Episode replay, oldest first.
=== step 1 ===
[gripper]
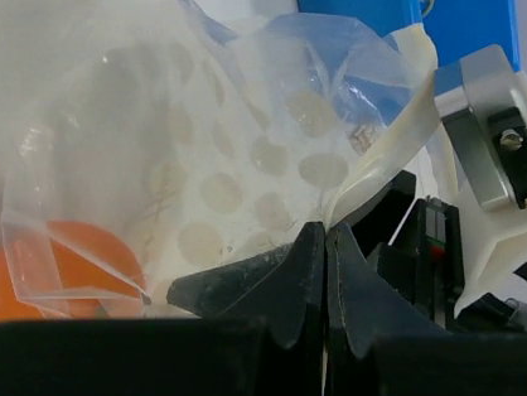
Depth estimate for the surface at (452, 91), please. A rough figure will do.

around 13 centimeters

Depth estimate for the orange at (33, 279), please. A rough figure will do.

around 29 centimeters

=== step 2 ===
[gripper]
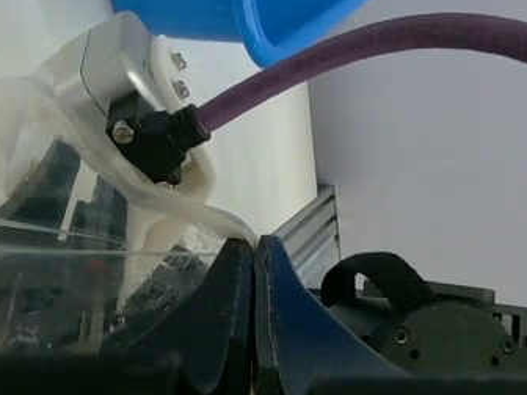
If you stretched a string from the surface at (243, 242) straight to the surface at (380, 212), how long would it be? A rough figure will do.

around 71 centimeters

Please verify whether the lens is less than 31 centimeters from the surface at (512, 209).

no

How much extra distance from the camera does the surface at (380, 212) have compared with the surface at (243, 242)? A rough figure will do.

around 69 centimeters

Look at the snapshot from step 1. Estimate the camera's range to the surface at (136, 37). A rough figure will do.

around 32 centimeters

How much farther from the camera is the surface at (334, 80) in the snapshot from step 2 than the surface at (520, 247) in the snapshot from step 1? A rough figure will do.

65 centimeters

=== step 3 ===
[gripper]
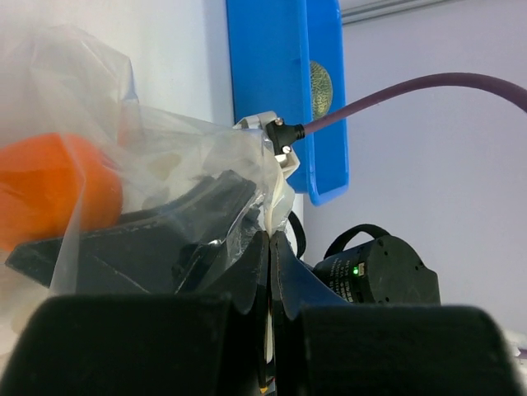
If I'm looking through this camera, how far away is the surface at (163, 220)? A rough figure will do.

around 17 centimeters

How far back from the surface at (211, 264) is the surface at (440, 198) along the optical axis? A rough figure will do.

around 58 centimeters

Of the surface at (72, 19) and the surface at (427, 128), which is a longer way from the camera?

the surface at (427, 128)

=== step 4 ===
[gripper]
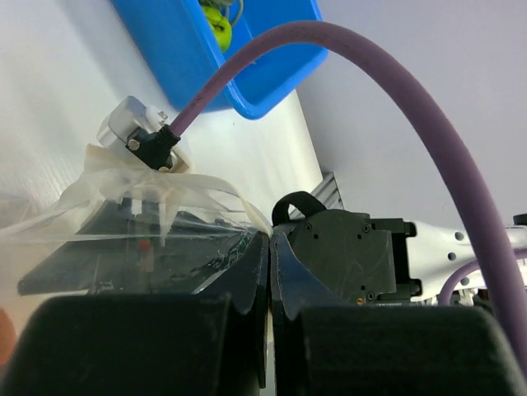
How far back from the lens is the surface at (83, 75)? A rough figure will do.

around 33 centimeters

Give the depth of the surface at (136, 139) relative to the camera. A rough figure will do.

around 16 centimeters

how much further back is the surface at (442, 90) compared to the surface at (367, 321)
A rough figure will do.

around 57 centimeters

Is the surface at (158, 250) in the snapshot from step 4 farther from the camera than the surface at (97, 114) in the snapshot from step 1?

no

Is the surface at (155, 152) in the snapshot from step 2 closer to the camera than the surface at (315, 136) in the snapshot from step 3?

yes

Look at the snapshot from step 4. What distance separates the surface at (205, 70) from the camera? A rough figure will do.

around 34 centimeters

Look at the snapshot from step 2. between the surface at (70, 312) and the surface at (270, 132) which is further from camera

the surface at (270, 132)

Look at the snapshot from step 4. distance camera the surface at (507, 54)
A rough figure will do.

around 54 centimeters

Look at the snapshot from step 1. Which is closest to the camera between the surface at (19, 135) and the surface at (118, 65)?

the surface at (19, 135)

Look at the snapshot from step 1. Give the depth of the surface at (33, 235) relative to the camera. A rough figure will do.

around 29 centimeters

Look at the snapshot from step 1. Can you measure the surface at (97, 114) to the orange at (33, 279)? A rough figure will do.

around 10 centimeters

